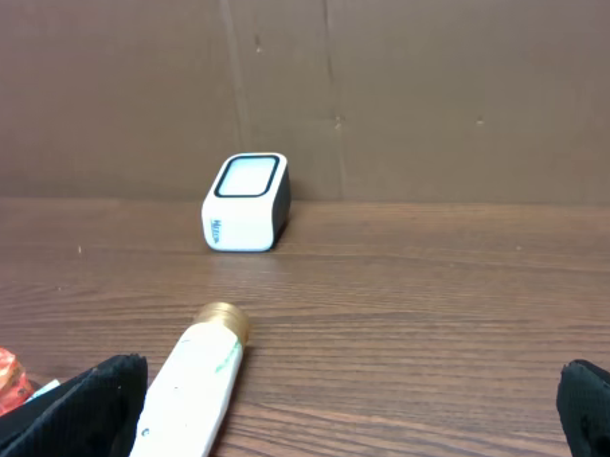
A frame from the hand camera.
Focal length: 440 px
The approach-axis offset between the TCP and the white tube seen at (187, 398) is 14 cm.
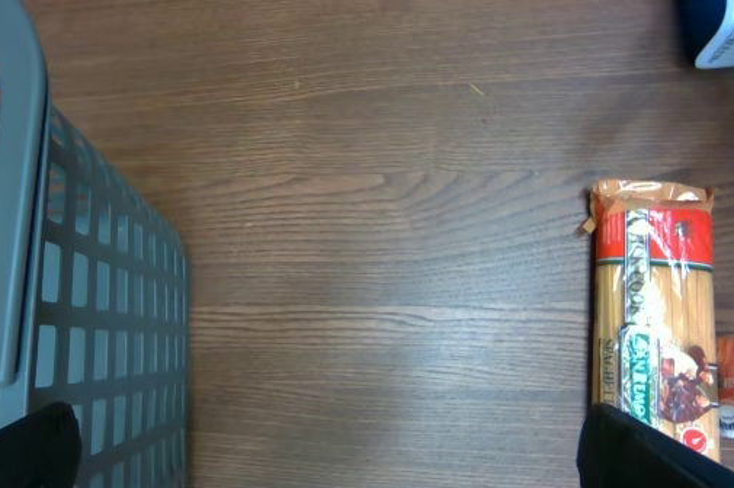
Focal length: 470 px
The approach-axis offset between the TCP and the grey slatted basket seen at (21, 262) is 7 cm.
